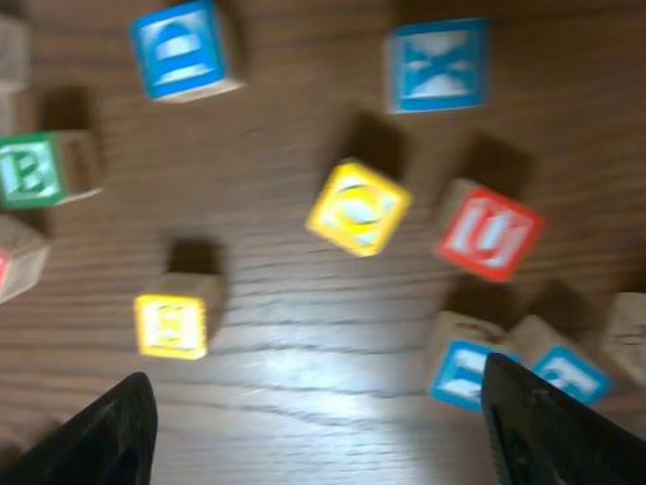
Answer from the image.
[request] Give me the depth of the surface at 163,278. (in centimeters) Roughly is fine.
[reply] 21
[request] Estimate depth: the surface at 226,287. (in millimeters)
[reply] 221
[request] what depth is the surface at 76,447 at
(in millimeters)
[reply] 65
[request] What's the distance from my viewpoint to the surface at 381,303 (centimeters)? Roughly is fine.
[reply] 22
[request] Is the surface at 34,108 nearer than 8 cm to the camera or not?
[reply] No
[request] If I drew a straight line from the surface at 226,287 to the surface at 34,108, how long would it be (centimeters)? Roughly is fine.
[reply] 13
